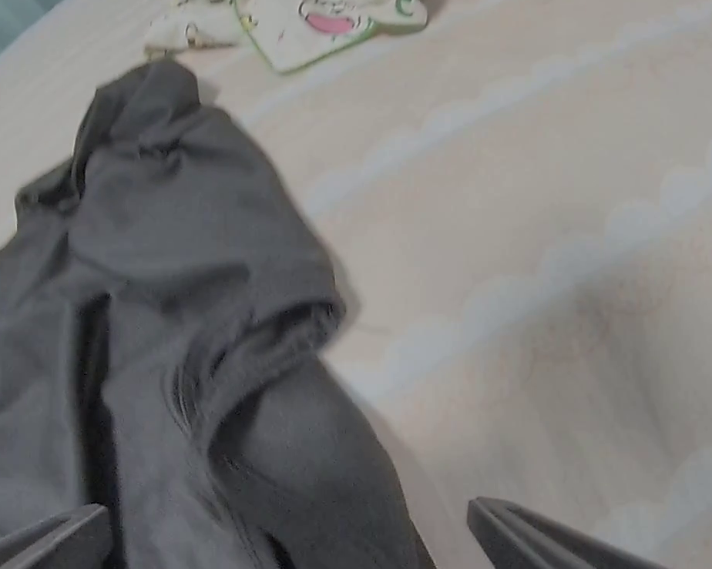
Distance of the point at (554,409) from the lens? Measure in cm. Answer: 10.8 centimeters.
Need depth of the point at (457,103) from the camera. Measure in cm. Answer: 17.0 centimeters.
Along the optical axis, what's the offset from the point at (365,403) to the point at (106,108)? Measure in cm. Answer: 7.4 centimeters.
